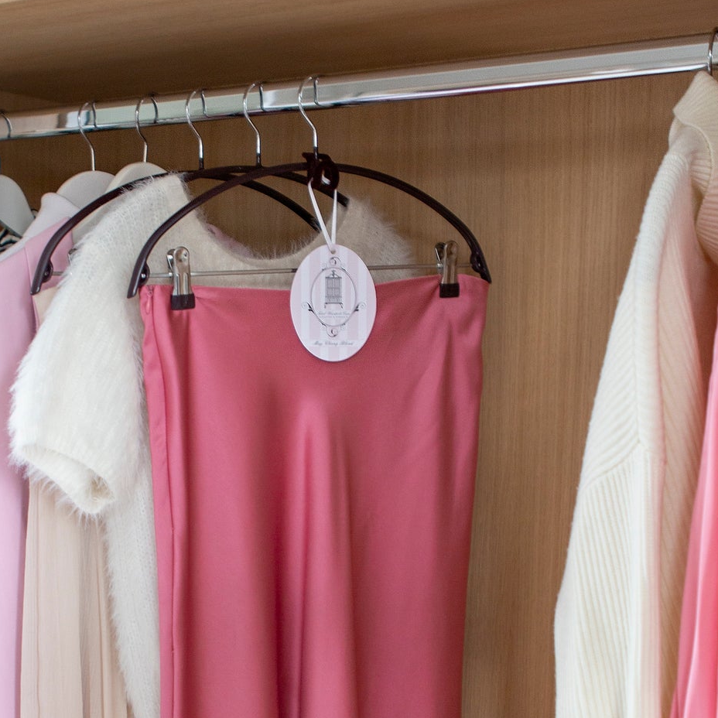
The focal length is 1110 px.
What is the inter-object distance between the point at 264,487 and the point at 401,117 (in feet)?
1.60

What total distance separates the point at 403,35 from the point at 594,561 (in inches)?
20.8

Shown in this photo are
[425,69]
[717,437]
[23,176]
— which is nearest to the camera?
[717,437]

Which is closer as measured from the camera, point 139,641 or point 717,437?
point 717,437

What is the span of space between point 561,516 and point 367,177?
41 cm

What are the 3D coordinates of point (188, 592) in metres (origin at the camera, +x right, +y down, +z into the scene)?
(-0.15, 0.20, 0.94)

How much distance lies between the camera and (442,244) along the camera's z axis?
102 centimetres

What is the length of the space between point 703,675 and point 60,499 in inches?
22.1

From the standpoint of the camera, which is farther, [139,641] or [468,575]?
[468,575]

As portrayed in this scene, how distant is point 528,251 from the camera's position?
3.90ft

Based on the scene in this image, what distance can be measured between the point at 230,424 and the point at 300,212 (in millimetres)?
331

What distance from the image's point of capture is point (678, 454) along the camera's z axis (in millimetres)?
766

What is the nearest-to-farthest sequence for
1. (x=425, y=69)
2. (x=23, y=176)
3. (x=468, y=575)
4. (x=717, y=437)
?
(x=717, y=437)
(x=425, y=69)
(x=468, y=575)
(x=23, y=176)

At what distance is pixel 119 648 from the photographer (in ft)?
3.29

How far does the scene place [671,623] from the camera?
29.8 inches

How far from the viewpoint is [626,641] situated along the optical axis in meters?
0.74

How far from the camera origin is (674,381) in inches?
30.0

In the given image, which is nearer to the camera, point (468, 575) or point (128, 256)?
point (128, 256)

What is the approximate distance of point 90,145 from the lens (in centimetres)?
110

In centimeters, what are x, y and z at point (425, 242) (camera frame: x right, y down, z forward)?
(7, -13, 124)

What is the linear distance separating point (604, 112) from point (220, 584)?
610 millimetres

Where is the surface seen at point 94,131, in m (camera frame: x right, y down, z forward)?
(-0.26, -0.23, 1.10)

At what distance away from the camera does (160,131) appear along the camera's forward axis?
138cm
